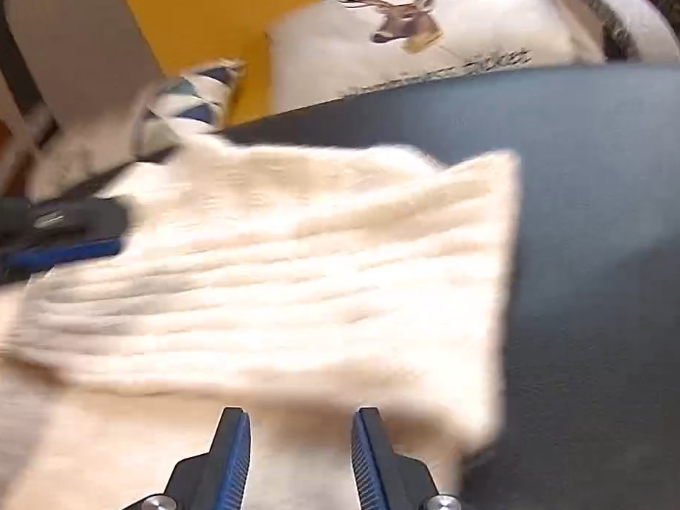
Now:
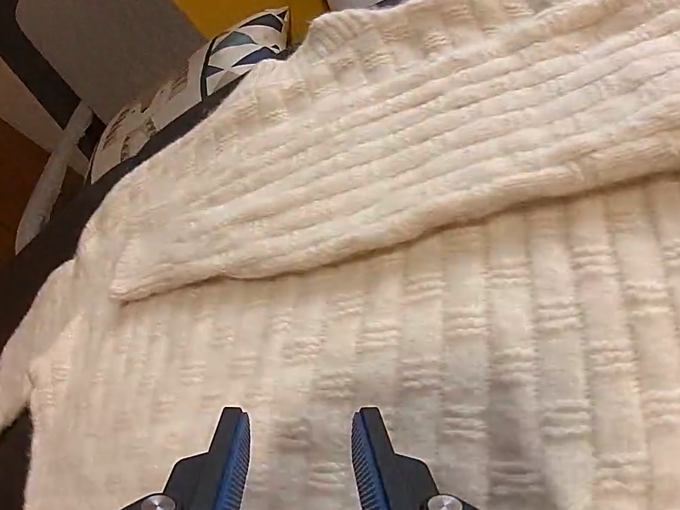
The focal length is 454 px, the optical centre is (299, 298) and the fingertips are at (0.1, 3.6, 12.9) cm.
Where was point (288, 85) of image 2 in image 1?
[144, 200]
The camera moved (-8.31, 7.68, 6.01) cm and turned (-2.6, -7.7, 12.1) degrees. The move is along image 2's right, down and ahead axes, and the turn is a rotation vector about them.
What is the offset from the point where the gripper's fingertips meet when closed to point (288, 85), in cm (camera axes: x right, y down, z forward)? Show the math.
Match in image 1: (144, 200)
Lens distortion: too large to triangulate
Depth: about 28.8 cm
Right of the camera: about -0.8 cm
Down from the camera: about -14.6 cm
Offset = (right, down, depth) - fingertips = (-0.8, -14.6, 28.8) - (0.1, 3.6, 12.9) = (-0.9, -18.2, 15.9) cm
Between the fingers? no
